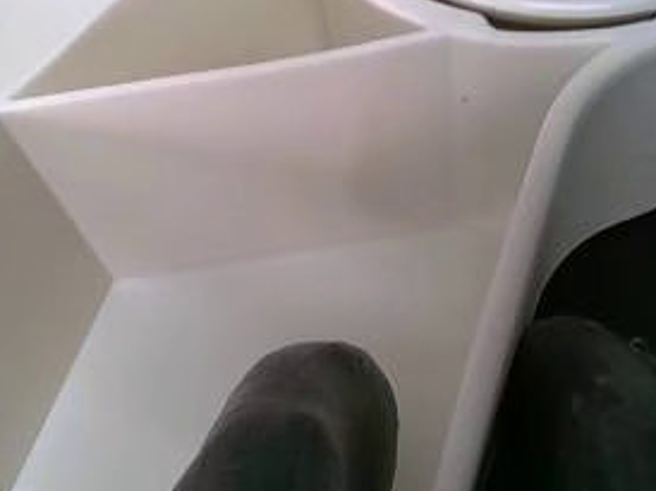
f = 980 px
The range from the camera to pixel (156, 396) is 138 millimetres.
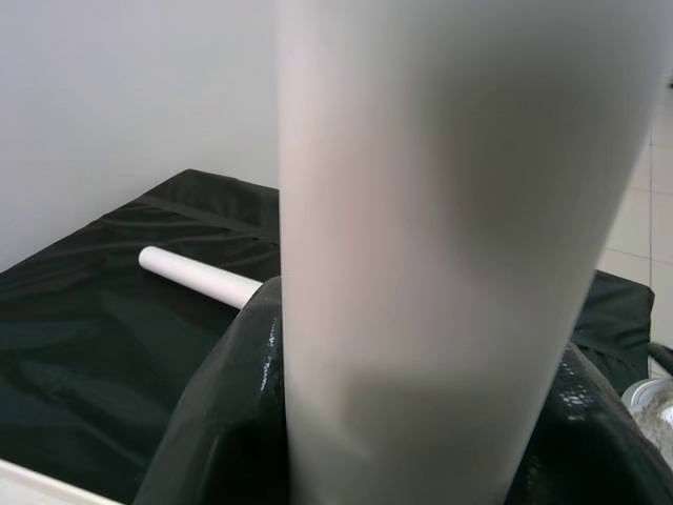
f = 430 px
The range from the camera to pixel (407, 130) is 46 millimetres.
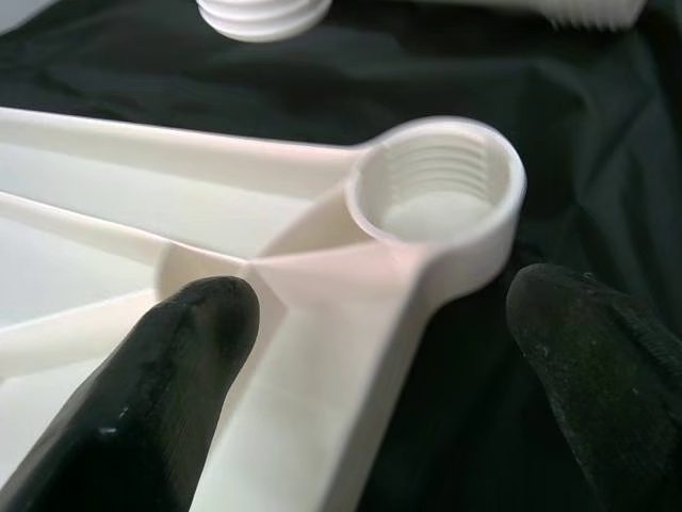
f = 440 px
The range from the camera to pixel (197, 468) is 70 millimetres.
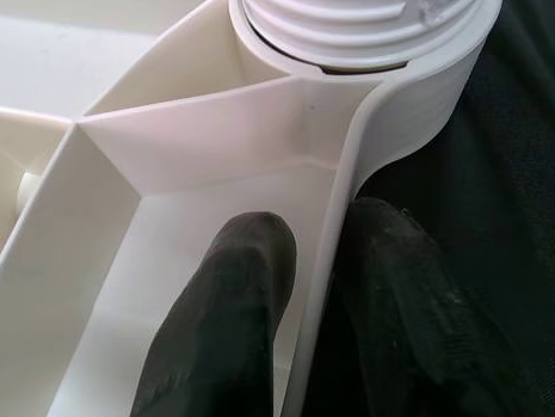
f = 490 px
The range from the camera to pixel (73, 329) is 125 millimetres.
